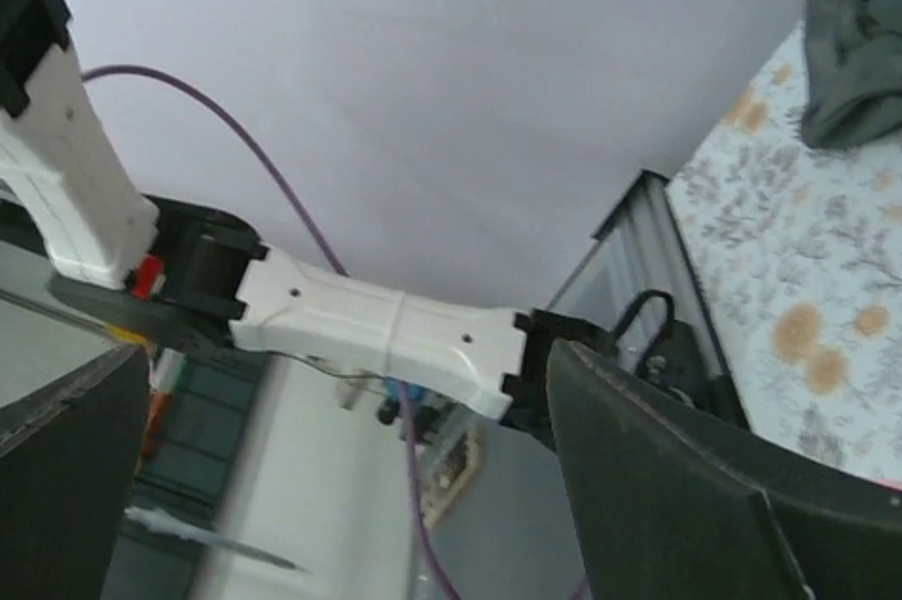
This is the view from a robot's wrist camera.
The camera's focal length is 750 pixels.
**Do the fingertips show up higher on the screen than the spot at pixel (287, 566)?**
yes

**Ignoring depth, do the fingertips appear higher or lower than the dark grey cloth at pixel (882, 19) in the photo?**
lower

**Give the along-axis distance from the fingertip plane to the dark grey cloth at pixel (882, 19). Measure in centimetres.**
29.6

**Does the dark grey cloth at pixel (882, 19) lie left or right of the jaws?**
right

